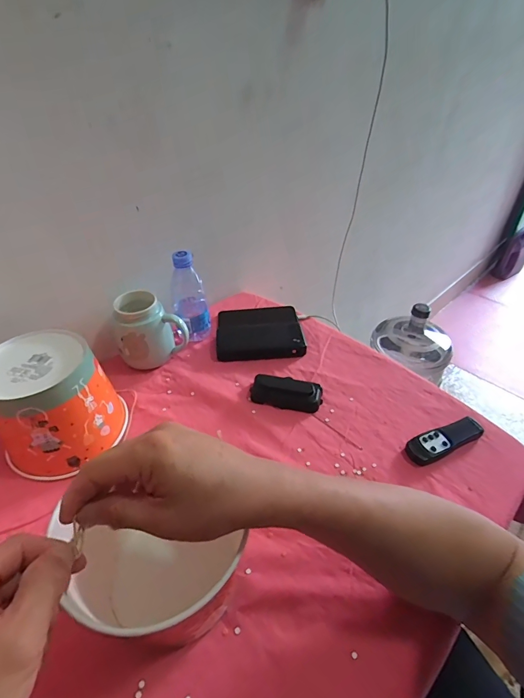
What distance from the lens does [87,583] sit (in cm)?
38.2

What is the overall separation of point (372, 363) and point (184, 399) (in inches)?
12.57

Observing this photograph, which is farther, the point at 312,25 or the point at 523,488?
the point at 312,25

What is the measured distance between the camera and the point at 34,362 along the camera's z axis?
1.572ft

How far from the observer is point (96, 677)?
13.52 inches

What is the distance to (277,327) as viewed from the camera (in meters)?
0.72

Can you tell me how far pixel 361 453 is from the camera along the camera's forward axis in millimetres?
519

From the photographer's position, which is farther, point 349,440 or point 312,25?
point 312,25

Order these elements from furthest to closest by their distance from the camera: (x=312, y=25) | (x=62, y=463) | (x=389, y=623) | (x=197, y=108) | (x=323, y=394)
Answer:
1. (x=197, y=108)
2. (x=312, y=25)
3. (x=323, y=394)
4. (x=62, y=463)
5. (x=389, y=623)

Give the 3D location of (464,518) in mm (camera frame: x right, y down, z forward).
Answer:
(180, 151, 340)

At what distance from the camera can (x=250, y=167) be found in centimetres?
81.3

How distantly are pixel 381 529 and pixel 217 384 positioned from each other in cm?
35.9

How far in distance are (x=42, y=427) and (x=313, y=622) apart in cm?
36.1

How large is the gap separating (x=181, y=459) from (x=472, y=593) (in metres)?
0.26

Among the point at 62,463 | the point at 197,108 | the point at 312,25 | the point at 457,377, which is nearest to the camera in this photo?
the point at 62,463

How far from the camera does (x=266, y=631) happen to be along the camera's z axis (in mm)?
369

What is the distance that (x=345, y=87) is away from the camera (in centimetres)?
71.0

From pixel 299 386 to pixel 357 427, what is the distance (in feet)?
0.34

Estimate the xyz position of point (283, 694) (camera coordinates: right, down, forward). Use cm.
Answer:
(1.9, 30.3, 33.4)

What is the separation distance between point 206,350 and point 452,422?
1.353ft

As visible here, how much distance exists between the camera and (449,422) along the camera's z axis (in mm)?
554

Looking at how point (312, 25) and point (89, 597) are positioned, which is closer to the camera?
point (89, 597)

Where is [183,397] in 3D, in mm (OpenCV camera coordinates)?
(-123, 75, 595)
